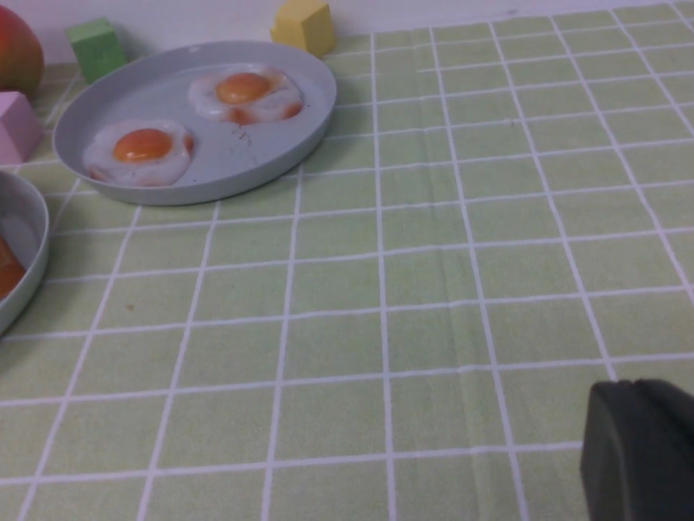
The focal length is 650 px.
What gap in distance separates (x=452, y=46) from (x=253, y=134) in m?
0.179

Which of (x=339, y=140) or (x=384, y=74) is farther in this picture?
(x=384, y=74)

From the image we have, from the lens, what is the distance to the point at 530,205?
0.364 m

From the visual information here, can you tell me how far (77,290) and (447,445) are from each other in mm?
215

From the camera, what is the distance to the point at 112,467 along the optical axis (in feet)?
0.894

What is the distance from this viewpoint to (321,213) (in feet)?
1.248

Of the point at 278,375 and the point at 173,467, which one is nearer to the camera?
the point at 173,467

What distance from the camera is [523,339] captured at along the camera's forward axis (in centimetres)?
29.5

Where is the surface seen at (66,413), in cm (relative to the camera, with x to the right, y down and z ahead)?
(-12.4, 6.8, 29.6)

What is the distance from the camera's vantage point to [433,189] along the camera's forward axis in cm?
38.6

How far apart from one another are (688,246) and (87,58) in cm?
44.9

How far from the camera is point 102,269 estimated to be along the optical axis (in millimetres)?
366

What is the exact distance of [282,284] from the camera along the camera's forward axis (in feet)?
1.119

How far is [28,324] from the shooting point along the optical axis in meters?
0.341

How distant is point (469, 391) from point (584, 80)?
0.278 metres

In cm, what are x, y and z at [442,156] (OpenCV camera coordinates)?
(6.0, -6.5, 40.9)

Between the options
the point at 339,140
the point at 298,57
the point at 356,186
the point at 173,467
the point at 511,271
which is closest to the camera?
the point at 173,467

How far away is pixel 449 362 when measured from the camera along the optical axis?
0.951ft

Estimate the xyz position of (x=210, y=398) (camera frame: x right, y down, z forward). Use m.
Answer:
(-0.060, 0.061, 0.292)

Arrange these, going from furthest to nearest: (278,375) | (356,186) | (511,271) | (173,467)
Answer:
(356,186) > (511,271) > (278,375) > (173,467)

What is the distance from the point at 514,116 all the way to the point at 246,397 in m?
0.261

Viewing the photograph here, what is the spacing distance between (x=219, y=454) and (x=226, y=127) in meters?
0.257

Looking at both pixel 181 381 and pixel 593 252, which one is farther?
pixel 593 252
